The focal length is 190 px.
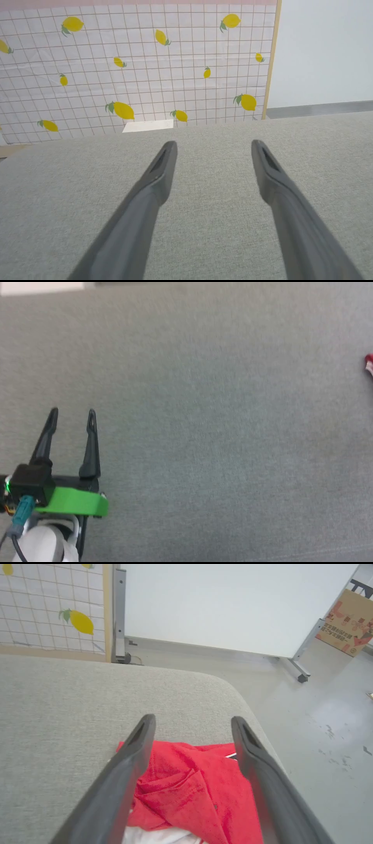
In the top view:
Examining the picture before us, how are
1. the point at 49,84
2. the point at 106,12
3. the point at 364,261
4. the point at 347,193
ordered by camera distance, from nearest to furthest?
1. the point at 364,261
2. the point at 347,193
3. the point at 106,12
4. the point at 49,84

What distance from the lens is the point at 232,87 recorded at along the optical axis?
0.858 metres

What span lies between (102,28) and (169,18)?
0.248 meters

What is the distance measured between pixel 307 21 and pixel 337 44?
0.242 m

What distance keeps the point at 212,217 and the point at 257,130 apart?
22.6cm

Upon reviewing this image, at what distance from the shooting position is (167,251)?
194mm

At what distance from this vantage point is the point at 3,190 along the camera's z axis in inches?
11.92

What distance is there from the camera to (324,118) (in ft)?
1.356

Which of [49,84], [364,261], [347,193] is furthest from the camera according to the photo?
[49,84]

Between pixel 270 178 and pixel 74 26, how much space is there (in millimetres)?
880

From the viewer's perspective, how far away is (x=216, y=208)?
22.4cm

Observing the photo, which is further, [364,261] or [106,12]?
[106,12]

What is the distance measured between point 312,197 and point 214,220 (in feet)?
0.415

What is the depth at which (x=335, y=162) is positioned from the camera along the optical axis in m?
0.266

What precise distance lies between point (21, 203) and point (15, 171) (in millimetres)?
101

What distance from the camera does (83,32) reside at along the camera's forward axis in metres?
0.719

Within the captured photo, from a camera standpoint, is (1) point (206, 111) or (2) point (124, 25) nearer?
(2) point (124, 25)

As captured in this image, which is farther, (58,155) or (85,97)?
(85,97)

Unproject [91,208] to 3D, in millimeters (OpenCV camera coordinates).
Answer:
(-118, 84, 250)

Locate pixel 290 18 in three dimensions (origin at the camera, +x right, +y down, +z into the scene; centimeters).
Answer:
(51.0, -60.2, 85.6)

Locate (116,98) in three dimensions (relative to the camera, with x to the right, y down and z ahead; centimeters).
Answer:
(-30.6, -18.5, 86.5)

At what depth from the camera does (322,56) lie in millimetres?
959

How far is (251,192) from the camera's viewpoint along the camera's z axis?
23.7 centimetres
